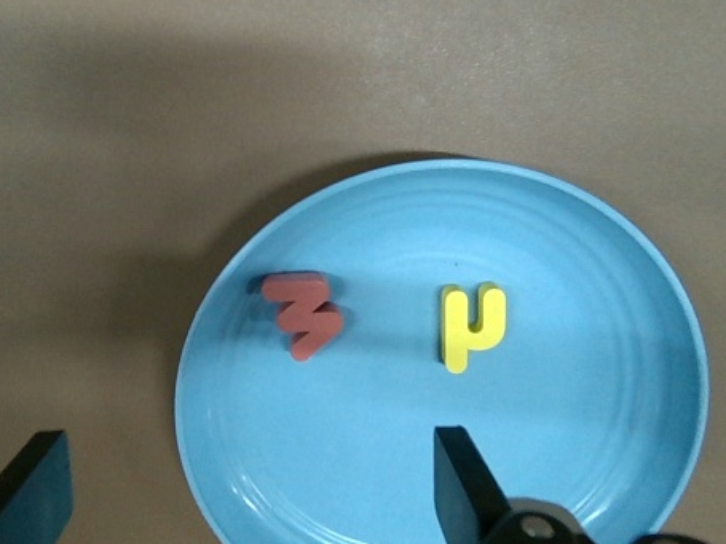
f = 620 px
Is the red letter less broad than 4 centimeters? Yes or no? yes
Please state how far the red letter seen at 303,315 has to travel left/right, up/down and forward/back, in directions relative to the camera, to get to the sky blue plate seen at 546,465. right: 9.9 centimeters, down: 6.5 centimeters, forward: 1.7 centimeters
